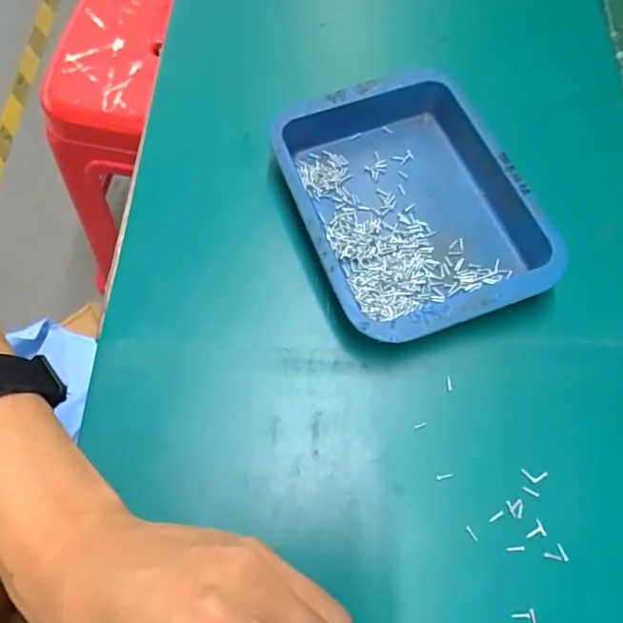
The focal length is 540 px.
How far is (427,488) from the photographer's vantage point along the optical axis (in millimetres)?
256

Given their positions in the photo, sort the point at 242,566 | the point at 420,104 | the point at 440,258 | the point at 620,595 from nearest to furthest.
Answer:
the point at 242,566
the point at 620,595
the point at 440,258
the point at 420,104

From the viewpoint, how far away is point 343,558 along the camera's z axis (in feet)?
0.807

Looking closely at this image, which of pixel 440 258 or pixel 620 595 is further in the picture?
pixel 440 258

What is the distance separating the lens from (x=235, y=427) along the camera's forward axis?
0.267 metres

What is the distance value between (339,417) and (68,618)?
137 millimetres

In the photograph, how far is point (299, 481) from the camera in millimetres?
258

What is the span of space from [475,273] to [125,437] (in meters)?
0.199

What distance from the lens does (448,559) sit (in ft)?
0.800

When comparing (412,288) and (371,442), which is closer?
(371,442)

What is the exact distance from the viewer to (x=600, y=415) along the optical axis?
10.66 inches

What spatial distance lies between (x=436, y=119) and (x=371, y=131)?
4.2cm

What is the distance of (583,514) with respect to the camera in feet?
0.829

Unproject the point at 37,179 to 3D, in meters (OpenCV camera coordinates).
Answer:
(-0.655, -0.316, 1.302)

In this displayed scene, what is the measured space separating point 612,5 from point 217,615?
1.462 ft

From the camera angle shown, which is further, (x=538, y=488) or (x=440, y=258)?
(x=440, y=258)

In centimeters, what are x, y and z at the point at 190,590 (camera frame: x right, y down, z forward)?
(-3.9, 9.0, 17.6)

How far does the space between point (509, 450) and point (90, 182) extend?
0.723 m

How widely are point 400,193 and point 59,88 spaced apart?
0.572 m

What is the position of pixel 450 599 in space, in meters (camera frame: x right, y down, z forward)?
(0.061, 0.126, 0.238)

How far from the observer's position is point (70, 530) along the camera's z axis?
0.678 ft

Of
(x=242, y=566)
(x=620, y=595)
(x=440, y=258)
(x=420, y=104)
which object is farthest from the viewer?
(x=420, y=104)

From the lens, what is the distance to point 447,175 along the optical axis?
1.049ft
